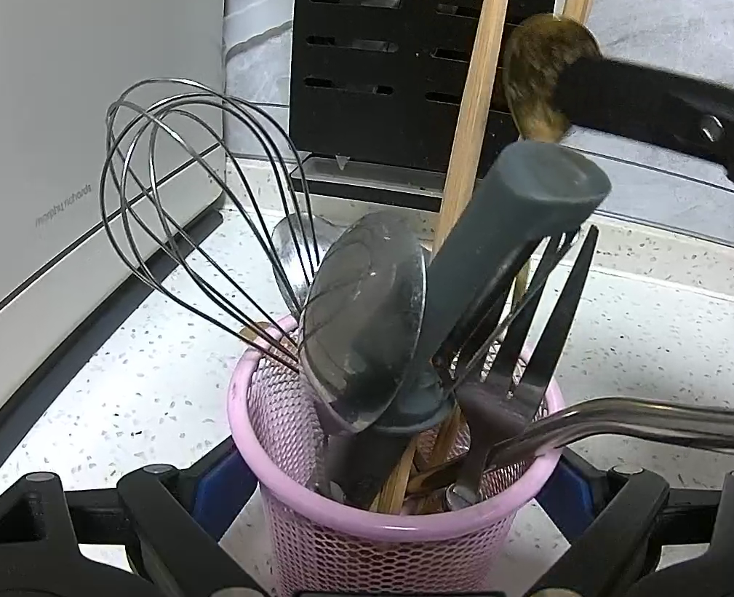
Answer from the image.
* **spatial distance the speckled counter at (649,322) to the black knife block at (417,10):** 235 millimeters
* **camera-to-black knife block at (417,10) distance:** 270 millimeters
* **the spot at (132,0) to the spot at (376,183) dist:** 193 millimeters
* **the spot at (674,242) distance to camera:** 339 millimeters
